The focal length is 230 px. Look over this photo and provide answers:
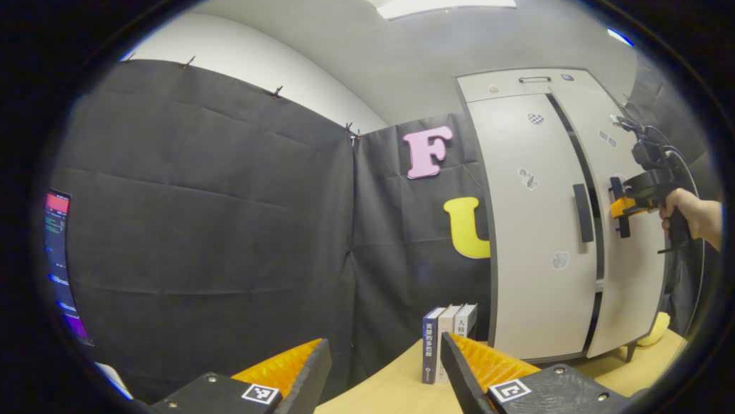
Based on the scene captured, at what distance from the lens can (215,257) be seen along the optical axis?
0.670 meters

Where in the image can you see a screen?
(60,261)

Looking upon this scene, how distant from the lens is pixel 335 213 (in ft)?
4.169

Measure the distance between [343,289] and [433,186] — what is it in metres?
0.824

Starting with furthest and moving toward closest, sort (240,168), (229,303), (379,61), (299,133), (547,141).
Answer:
(379,61) → (299,133) → (240,168) → (229,303) → (547,141)

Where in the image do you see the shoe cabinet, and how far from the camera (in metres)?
(554, 218), 0.405 metres

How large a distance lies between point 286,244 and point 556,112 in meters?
1.154

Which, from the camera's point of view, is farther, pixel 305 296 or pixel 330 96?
pixel 330 96

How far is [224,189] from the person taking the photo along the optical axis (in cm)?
75.3

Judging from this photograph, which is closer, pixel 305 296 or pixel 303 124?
pixel 305 296

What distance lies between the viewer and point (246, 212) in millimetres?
820

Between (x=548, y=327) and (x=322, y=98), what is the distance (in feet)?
7.979

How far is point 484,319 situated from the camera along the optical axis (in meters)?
0.911

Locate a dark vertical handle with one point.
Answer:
[583, 212]

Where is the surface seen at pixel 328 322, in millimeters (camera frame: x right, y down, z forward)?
(-213, 662, 1008)

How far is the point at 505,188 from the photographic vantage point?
0.496m

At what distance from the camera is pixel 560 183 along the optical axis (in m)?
0.408

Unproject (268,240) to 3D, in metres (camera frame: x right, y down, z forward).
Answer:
(-0.418, 0.152, 0.880)

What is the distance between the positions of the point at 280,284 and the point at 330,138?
1.013m

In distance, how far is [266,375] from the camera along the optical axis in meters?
0.078
